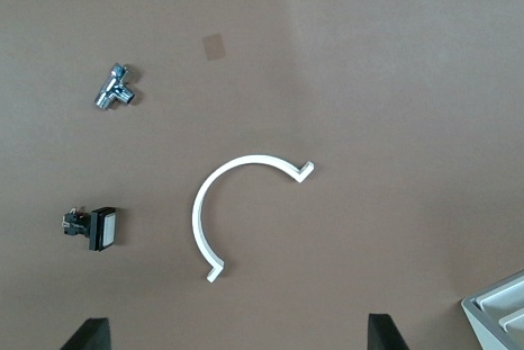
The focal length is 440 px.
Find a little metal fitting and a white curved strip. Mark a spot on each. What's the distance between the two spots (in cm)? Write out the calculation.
Little metal fitting: at (114, 90), depth ≈ 53.4 cm
White curved strip: at (299, 175), depth ≈ 54.4 cm
Difference in the image plane ≈ 25.1 cm
Depth difference = 54.4 - 53.4 = 1.0 cm
Distance = sqrt(difference in the image plane^2 + depth difference^2) = sqrt(25.1^2 + 1.0^2) = 25.1 cm
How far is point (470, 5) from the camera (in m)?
0.541
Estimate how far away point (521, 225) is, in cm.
57.2
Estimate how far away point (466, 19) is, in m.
0.543
